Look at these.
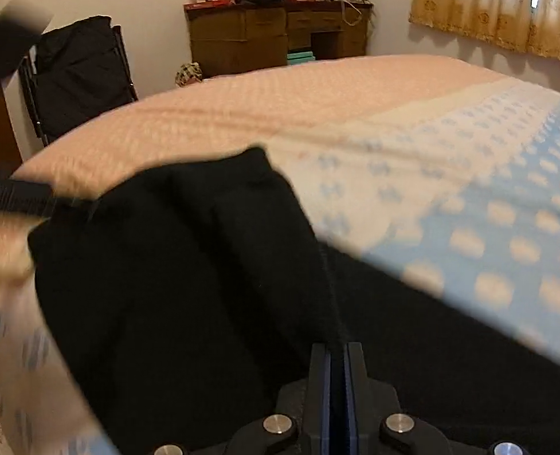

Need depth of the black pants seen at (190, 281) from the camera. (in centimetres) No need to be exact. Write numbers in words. Twenty-two centimetres.
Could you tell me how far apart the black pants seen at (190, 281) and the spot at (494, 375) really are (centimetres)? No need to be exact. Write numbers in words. Nineteen centimetres.
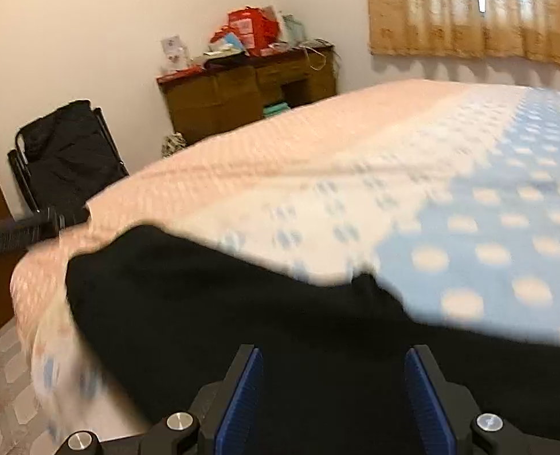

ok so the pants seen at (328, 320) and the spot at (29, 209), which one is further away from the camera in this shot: The spot at (29, 209).
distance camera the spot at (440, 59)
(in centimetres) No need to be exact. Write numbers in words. One hundred ninety-six centimetres.
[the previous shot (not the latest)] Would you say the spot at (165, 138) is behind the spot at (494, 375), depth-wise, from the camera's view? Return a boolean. True
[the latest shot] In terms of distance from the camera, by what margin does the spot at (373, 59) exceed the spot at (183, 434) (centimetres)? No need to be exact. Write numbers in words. Two hundred twenty-one centimetres.
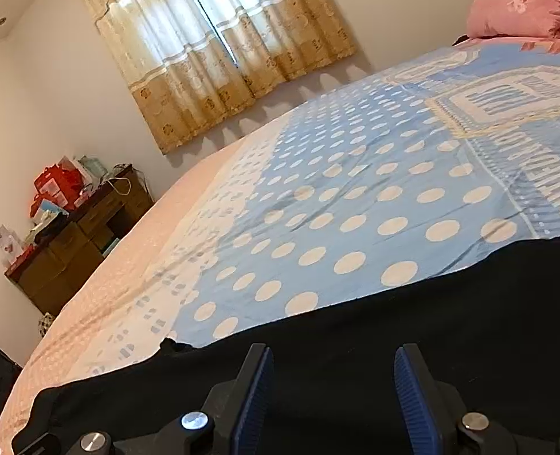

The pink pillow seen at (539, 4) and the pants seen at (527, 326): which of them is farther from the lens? The pink pillow.
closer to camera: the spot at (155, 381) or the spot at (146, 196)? The spot at (155, 381).
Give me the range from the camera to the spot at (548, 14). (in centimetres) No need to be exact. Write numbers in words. Sixty-seven centimetres.
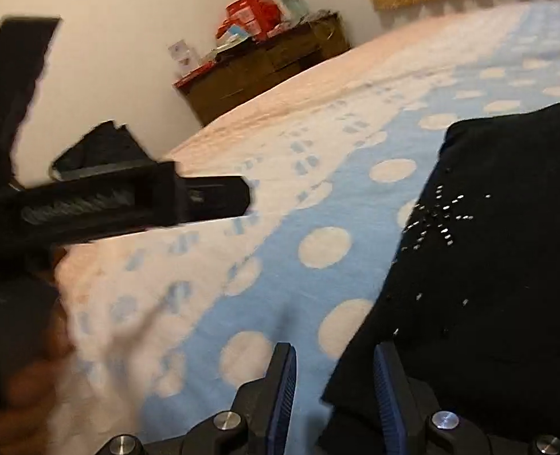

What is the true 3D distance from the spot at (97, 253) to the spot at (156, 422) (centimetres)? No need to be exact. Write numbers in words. Twenty-seven centimetres.
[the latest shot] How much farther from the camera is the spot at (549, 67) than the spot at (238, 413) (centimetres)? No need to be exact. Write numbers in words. Eighteen centimetres.
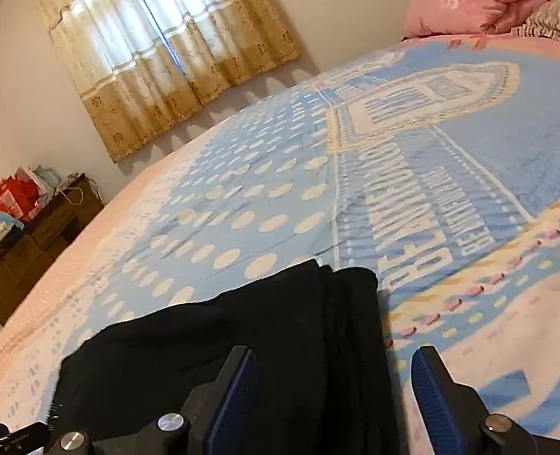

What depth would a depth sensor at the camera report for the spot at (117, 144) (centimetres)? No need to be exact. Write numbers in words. Two hundred thirty-eight centimetres.
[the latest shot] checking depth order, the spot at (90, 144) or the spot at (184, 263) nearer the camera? The spot at (184, 263).
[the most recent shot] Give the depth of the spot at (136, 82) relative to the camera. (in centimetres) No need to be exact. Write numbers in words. Two hundred seventeen centimetres.
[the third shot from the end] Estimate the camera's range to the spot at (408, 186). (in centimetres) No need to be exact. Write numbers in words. Thirty-nine centimetres.
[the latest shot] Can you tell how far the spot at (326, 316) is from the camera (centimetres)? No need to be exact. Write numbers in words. Seventeen centimetres.
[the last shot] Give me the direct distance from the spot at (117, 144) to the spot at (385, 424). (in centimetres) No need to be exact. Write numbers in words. Two hundred sixty-seven centimetres.
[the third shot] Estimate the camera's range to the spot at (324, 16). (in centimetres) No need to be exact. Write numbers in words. One hundred ninety-five centimetres.
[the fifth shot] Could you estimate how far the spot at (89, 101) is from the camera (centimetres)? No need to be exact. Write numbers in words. Two hundred twenty-two centimetres.
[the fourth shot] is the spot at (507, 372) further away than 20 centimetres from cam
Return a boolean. False
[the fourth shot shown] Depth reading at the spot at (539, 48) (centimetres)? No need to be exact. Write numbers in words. Thirty-three centimetres.
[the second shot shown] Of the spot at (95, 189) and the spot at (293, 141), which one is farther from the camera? The spot at (95, 189).
